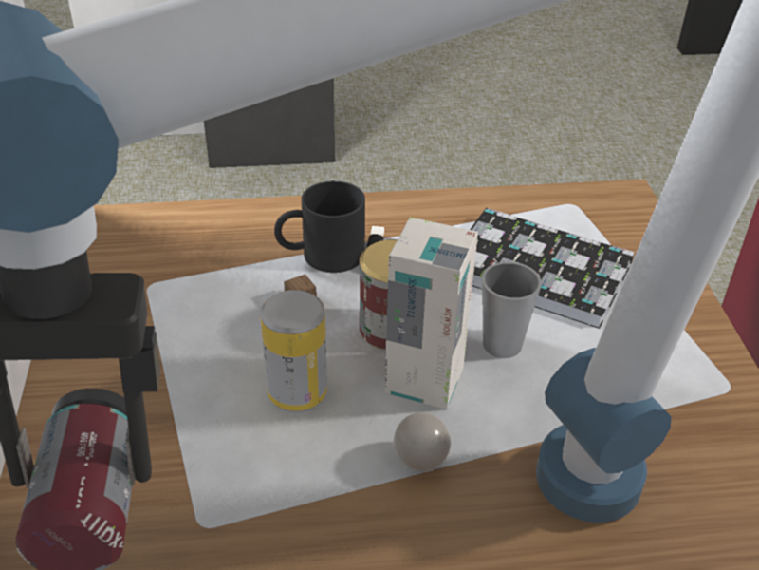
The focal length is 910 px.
The jar at (x=79, y=485) — depth? No need to be exact. Tell me briefly. -> The depth is 55 centimetres.
What's the camera depth reading for the mug at (x=329, y=234)? No need to be exact. Tell me briefly. -> Around 112 centimetres.
Estimate the distance from the camera to the surface at (x=579, y=384). No need to be exact. Tell me briefly. -> Approximately 83 centimetres.
Give me the range from the camera to the book at (x=559, y=262). No need to be exact. Tell me briefly. -> Roughly 115 centimetres.
Order the box at (x=428, y=311) and the surface at (x=549, y=272) by distance to the camera: which is closest? Tell me briefly. -> The nearer one is the box at (x=428, y=311).
distance from the book at (x=559, y=262) to the jar at (x=79, y=485)? No need to be exact. Tell me briefly. -> Roughly 74 centimetres.
Please tell me the depth of the surface at (x=731, y=115) as seen from the camera. No need to be exact. Tell me briefly. -> Looks like 65 centimetres.
From the viewpoint of this shot, is the surface at (x=11, y=468) under 100 centimetres away? Answer yes or no. -> Yes.
